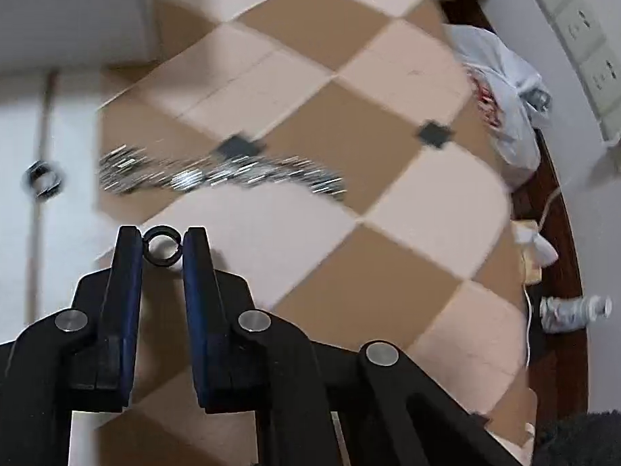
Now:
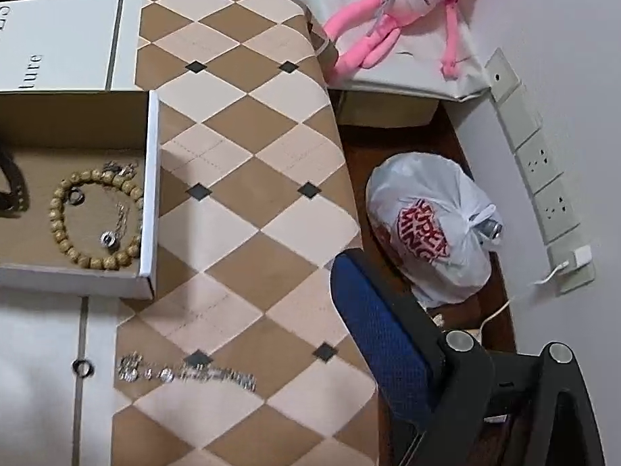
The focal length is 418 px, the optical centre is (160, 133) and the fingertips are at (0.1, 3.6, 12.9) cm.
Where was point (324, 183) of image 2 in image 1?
out of view
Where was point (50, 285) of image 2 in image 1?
out of view
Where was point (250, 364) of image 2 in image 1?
[326, 155]
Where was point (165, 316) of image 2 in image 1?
[178, 84]
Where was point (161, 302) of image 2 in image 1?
[170, 65]
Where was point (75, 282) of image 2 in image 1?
out of view
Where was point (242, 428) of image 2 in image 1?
[329, 271]
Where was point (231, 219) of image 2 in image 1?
out of view
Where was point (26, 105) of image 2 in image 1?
out of view
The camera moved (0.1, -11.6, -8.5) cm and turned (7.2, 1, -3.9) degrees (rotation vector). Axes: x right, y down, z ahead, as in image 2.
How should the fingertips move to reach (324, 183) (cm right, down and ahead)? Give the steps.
Match in image 1: out of view, so can't triangulate
Depth by eye ≈ 29.7 cm
Right of the camera ≈ 12.4 cm
Down from the camera ≈ 3.8 cm
Offset = (right, down, depth) - fingertips = (12.4, 3.8, 29.7) - (0.1, 3.6, 12.9) = (12.3, 0.2, 16.8) cm
Between the fingers? no
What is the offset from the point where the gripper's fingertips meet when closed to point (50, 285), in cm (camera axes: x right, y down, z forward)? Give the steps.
Match in image 1: out of view, so can't triangulate
Depth by eye ≈ 23.6 cm
Right of the camera ≈ -6.7 cm
Down from the camera ≈ 9.2 cm
Offset = (right, down, depth) - fingertips = (-6.7, 9.2, 23.6) - (0.1, 3.6, 12.9) = (-6.8, 5.6, 10.7) cm
Between the fingers? no
